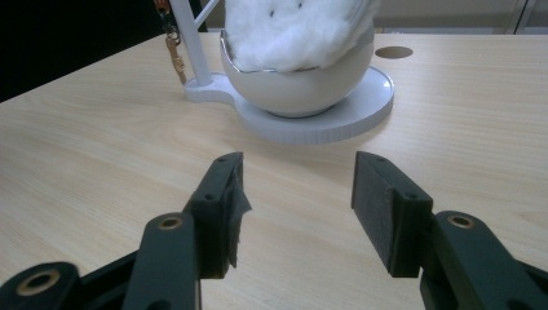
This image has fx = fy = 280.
Q1. Checking: how far is pixel (198,169) from my camera right now? A rough figure will do. Tell me briefly.
A1. Close to 246 millimetres.

Q2. What's the z-distance of the white bowl seen at (304,84) from the camera? A rough figure will do. Tell me briefly.
A2. The camera is 212 millimetres from the white bowl seen at (304,84).

Q3. What's the difference between how far pixel (402,160) is and how far pixel (269,226) is from the camera? A rough figure will do. Tell me briefly.
A3. by 30 millimetres

Q4. Going by depth from the camera, is pixel (526,75) the nearer one relative to pixel (105,287)? (yes/no)
A4. No.

Q5. does pixel (58,155) exceed 460 millimetres in distance from the camera
(yes/no)
A5. No.

Q6. Now find how far pixel (269,226) is from the white bowl seen at (304,84). A rough figure will do. Tell me briefly.
A6. 107 millimetres

Q7. Quick one: depth of pixel (340,51)? A rough figure will do. Tell me briefly.
A7. Maybe 180 millimetres.

